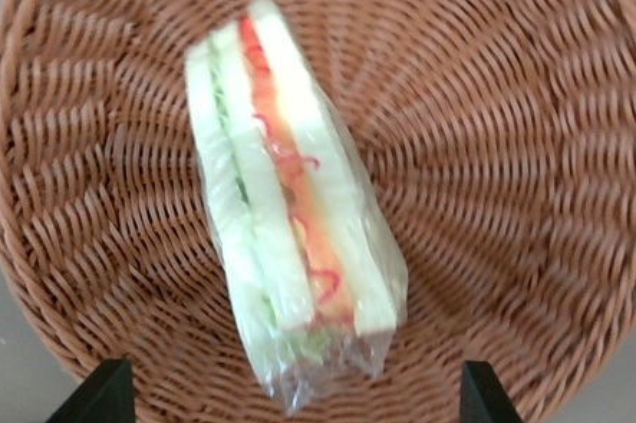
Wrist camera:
Nudging the basket @ column 556, row 126 so it sits nearer the image's vertical centre line means moving it which way, right or left?
left
A card covers exactly one half of the image, left or right. Which half must it be if the part of the basket @ column 556, row 126 is showing?
left
